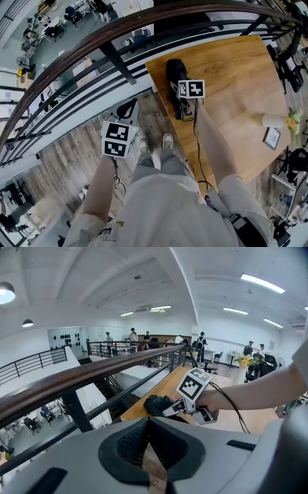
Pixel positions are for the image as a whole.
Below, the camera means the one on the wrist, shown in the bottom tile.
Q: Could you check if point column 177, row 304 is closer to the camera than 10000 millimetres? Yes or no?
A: Yes
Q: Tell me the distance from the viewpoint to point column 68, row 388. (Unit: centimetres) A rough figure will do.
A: Roughly 23 centimetres
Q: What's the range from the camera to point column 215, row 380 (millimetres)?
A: Roughly 870 millimetres
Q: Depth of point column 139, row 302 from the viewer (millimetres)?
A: Roughly 4563 millimetres
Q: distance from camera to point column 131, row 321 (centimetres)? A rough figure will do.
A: Roughly 663 centimetres
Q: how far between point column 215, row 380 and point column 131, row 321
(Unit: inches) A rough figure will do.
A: Roughly 297 inches
